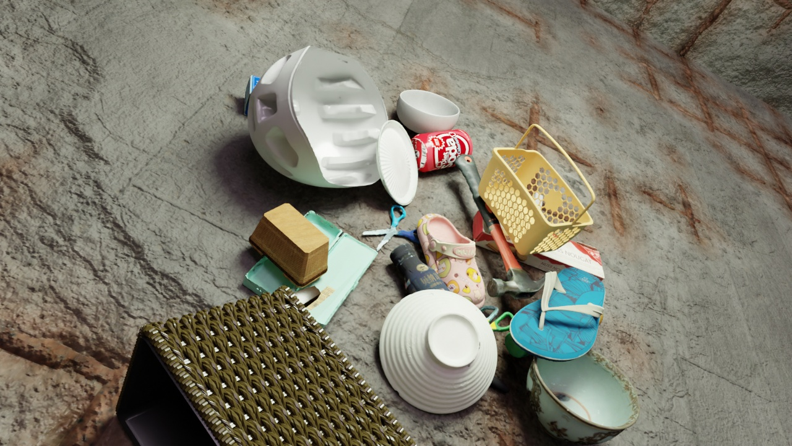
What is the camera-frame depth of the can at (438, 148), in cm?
115.4
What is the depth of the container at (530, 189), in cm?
98.5
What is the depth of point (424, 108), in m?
1.187
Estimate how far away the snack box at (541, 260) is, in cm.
110.1
